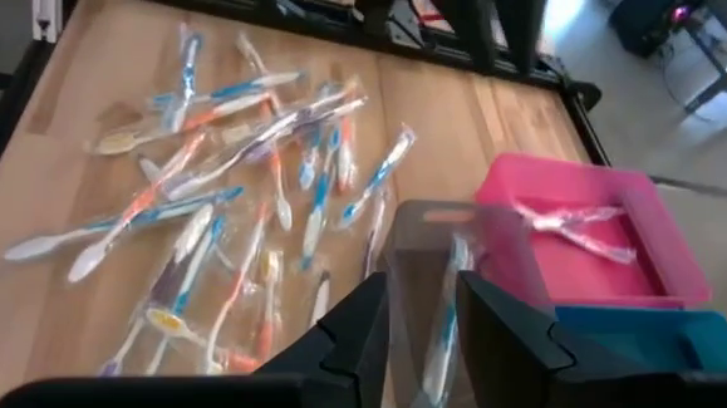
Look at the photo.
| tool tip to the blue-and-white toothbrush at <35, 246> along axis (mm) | 196 |
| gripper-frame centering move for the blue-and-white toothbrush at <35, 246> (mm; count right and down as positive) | (-292, 74) |
